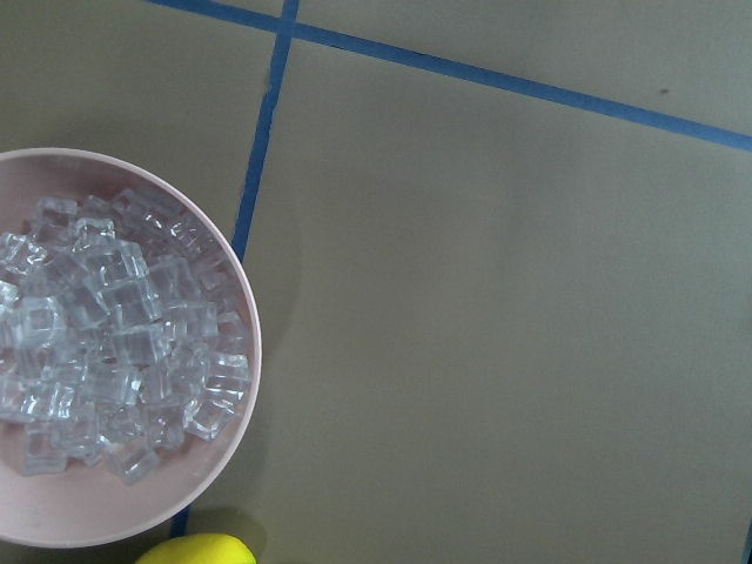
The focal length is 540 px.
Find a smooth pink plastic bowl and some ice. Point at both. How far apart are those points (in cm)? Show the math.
Smooth pink plastic bowl: at (82, 505), depth: about 30.7 cm
Ice: at (42, 458), depth: about 31.7 cm
Difference across the image: about 3.7 cm
Depth difference = 31.7 - 30.7 = 1.0 cm
Total distance = sqrt(difference across the image^2 + depth difference^2) = sqrt(3.7^2 + 1.0^2) = 3.8 cm
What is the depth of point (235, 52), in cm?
36.0
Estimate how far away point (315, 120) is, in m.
0.365
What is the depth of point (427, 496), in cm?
38.3
